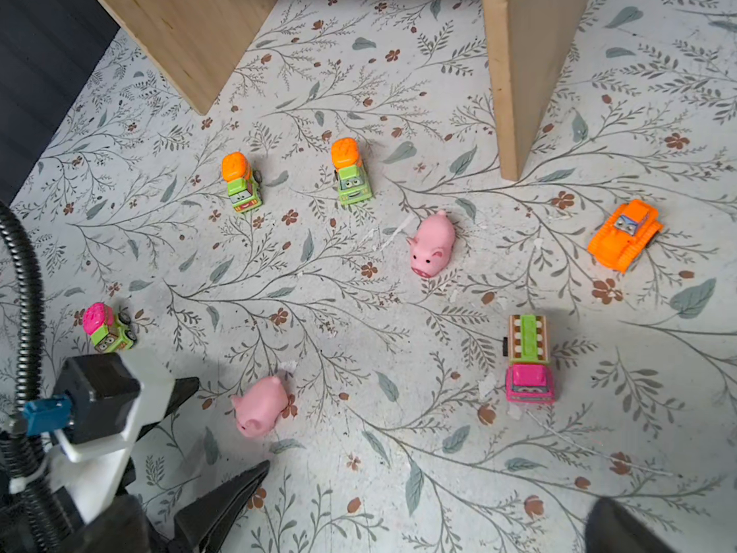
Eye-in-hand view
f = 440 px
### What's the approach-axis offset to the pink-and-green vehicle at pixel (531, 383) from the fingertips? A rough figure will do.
15 centimeters

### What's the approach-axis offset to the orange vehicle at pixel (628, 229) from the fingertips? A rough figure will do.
21 centimeters

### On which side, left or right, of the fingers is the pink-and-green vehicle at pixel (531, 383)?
Right

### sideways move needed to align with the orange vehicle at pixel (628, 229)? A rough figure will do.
Right by 18 centimeters

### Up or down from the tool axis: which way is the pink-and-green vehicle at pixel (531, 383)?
Down

